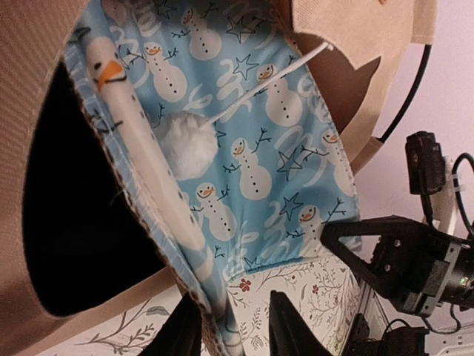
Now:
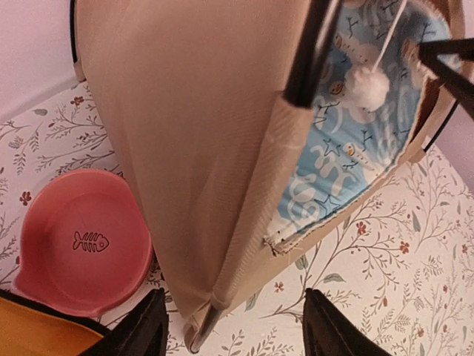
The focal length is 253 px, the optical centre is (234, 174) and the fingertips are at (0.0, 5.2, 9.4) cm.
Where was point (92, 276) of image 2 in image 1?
out of view
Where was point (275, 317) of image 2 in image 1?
[91, 346]
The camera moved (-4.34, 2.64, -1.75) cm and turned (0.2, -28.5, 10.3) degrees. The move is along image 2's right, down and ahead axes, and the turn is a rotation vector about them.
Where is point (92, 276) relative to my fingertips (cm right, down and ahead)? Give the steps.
In image 1: out of view, so can't triangulate
Estimated depth ≈ 18.5 cm
Right of the camera ≈ -12.5 cm
Down from the camera ≈ 8.9 cm
Offset = (right, down, depth) − fingertips = (-12.5, 8.9, 18.5) − (0.0, 5.2, 9.4) = (-12.5, 3.7, 9.1) cm
Is that point where the fingertips would close? no
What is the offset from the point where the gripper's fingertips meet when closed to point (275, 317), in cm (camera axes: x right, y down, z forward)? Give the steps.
In image 1: (91, 346)
Lens distortion: too large to triangulate
Estimated depth ≈ 20.6 cm
Right of the camera ≈ 3.7 cm
Down from the camera ≈ 13.2 cm
Offset = (right, down, depth) − fingertips = (3.7, 13.2, 20.6) − (0.0, 5.2, 9.4) = (3.7, 8.0, 11.2) cm
Is that point where the fingertips would close? no
